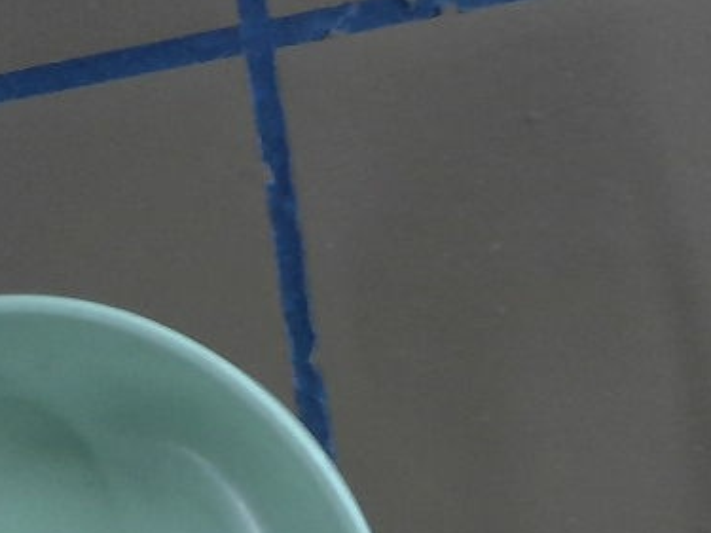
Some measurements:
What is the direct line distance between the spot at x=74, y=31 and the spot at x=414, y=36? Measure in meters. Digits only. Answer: 0.114
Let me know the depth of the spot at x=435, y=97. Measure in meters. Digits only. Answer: 0.268
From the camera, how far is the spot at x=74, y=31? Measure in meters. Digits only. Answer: 0.286
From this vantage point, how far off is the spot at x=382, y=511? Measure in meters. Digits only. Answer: 0.272
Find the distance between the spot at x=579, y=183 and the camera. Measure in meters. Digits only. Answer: 0.262
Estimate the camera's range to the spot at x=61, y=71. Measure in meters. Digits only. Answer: 0.287
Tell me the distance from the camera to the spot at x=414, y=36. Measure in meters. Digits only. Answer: 0.269
